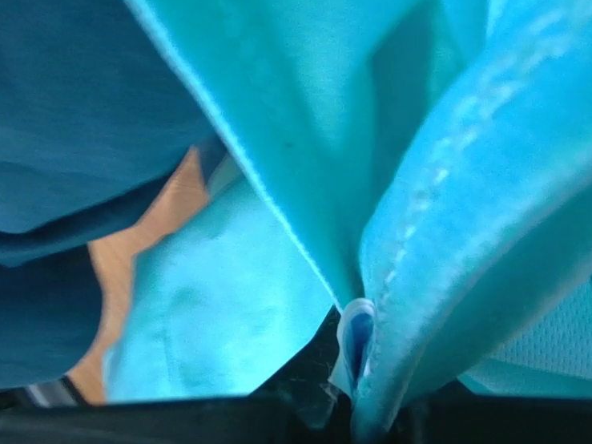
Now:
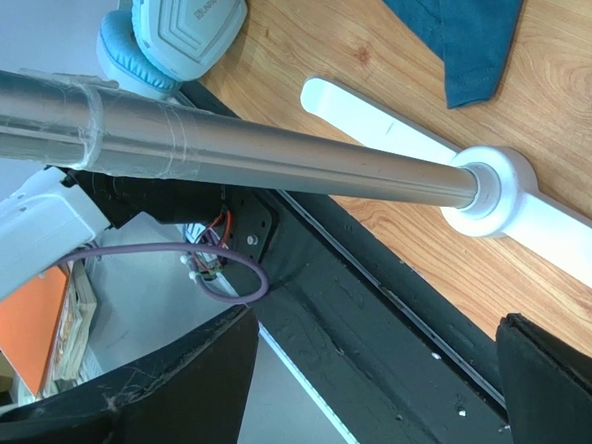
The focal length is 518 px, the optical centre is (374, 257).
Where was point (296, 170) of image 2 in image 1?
out of view
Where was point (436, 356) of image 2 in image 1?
out of view
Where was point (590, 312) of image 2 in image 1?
out of view
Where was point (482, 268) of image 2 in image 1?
out of view
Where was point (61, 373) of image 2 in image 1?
out of view
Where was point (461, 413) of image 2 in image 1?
out of view
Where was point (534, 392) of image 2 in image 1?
on the gripper
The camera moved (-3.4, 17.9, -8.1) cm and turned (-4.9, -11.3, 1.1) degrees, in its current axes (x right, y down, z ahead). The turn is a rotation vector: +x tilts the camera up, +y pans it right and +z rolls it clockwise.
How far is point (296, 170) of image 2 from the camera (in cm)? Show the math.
Match in image 1: out of view, so can't triangulate
Depth by eye ≈ 19.7 cm
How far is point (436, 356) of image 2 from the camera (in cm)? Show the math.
Match in image 1: out of view, so can't triangulate
Depth by eye ≈ 38.4 cm
